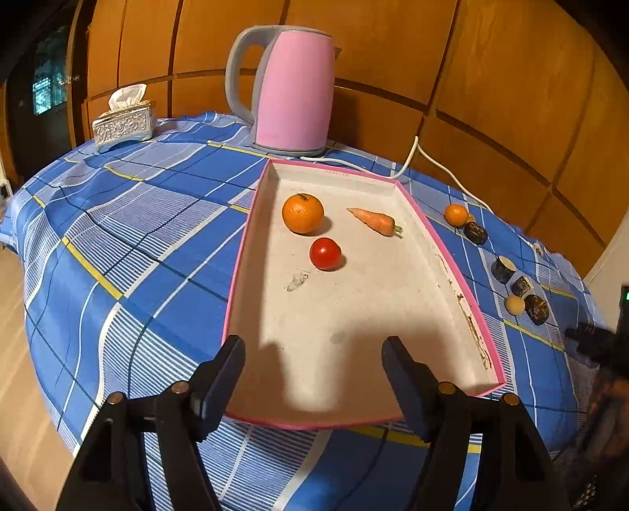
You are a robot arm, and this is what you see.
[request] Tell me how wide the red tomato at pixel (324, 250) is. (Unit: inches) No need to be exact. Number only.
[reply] 1
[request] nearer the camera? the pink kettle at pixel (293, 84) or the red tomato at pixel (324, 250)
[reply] red tomato
